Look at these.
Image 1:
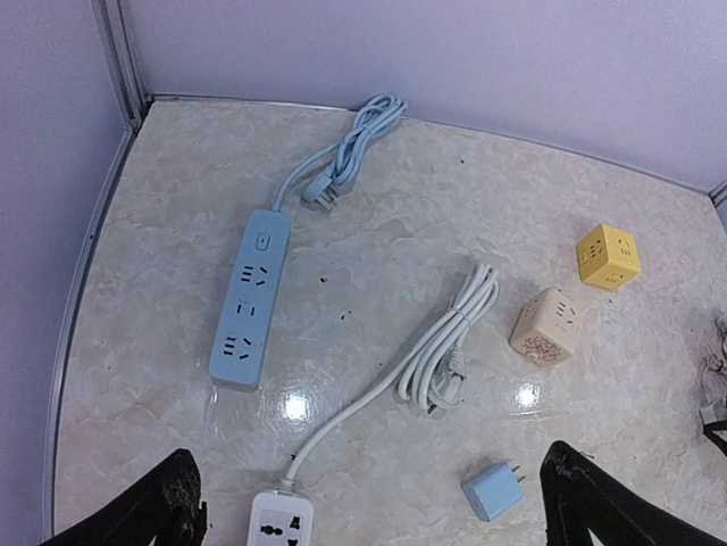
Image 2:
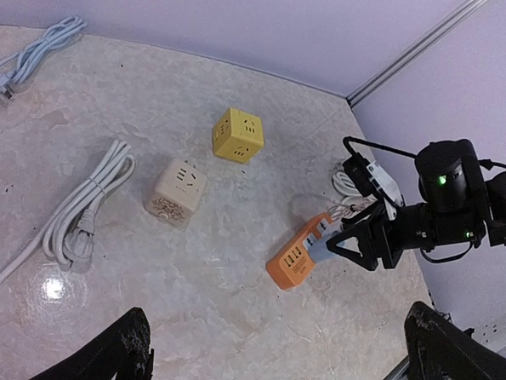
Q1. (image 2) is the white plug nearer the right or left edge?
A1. Left

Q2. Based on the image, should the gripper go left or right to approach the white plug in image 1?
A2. Right

